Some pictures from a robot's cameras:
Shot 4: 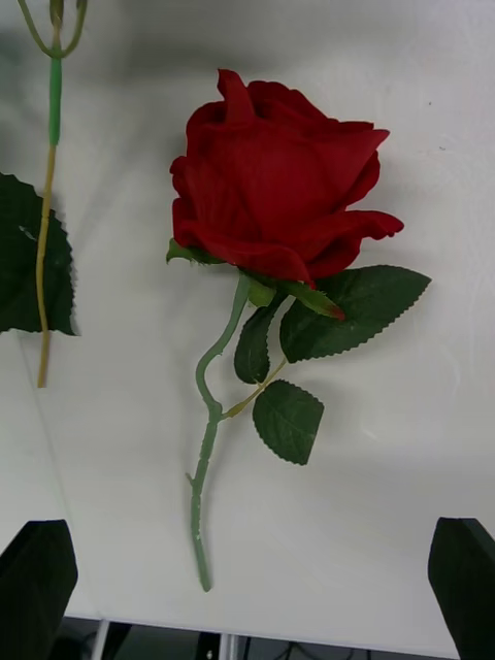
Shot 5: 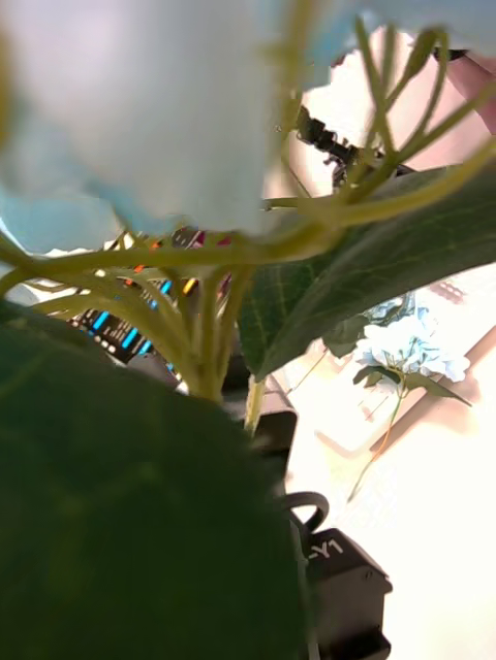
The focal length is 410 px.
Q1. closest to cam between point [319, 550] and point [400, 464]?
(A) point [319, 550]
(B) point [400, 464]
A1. (A) point [319, 550]

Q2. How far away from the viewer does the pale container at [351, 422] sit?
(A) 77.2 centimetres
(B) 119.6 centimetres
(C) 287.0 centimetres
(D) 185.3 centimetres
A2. (A) 77.2 centimetres

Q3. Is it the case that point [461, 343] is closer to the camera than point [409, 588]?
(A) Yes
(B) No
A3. (B) No

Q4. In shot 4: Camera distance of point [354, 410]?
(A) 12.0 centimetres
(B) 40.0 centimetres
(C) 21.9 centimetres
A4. (C) 21.9 centimetres

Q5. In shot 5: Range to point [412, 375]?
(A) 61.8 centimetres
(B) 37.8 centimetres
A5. (A) 61.8 centimetres

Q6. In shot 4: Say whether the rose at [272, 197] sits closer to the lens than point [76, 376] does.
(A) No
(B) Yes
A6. (B) Yes

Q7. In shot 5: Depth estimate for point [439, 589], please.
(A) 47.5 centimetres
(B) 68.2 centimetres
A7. (A) 47.5 centimetres

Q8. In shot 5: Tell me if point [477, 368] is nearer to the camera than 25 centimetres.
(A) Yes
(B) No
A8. (B) No

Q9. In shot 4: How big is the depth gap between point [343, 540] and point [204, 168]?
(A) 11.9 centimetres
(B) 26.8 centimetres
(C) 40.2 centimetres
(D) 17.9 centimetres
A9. (A) 11.9 centimetres

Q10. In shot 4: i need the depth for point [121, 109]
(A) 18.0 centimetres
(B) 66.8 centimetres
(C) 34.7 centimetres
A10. (A) 18.0 centimetres

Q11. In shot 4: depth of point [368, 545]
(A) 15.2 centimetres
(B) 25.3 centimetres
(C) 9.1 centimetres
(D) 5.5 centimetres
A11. (B) 25.3 centimetres

